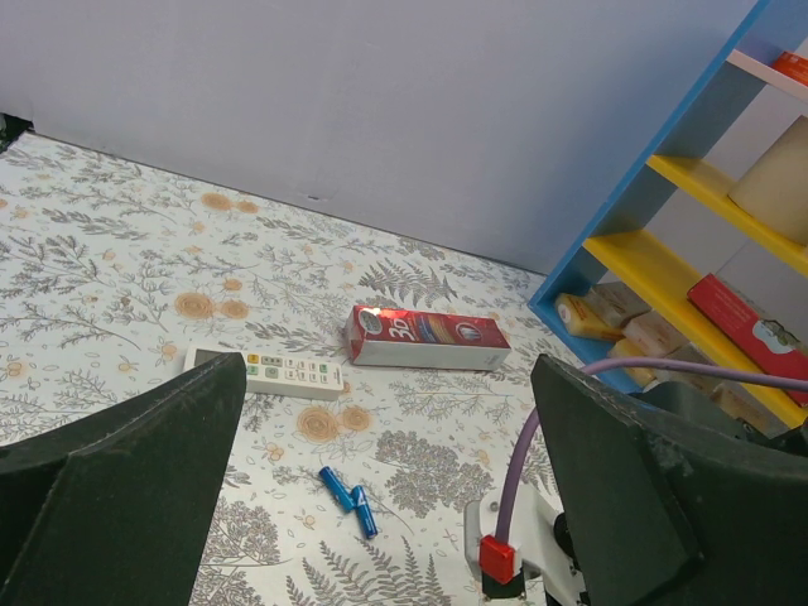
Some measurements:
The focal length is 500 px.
| the white remote control lateral position vs fingertips (metres; positive means right) | -0.106 |
